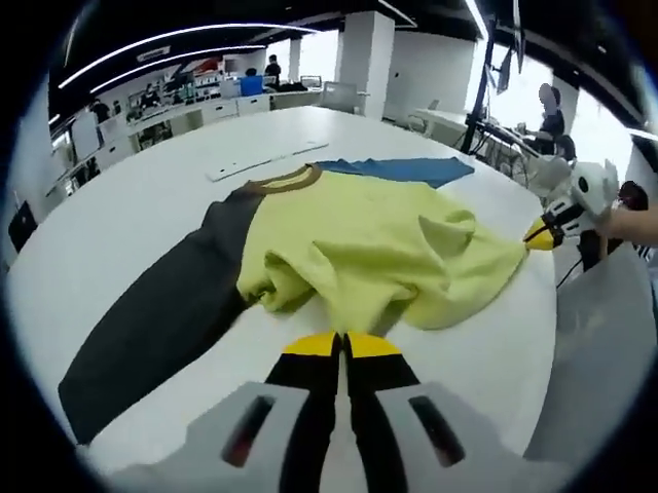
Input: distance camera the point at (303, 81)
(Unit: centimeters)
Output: About 355.4 centimeters from the camera.
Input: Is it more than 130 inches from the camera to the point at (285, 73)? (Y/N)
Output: Y.
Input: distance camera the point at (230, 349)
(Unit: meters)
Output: 0.143 meters, roughly.
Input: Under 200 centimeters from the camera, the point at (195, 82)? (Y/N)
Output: N.
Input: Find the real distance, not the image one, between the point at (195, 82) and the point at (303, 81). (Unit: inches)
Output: Somewhere around 113.4 inches.
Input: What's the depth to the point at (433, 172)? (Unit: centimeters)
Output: Approximately 44.2 centimeters.
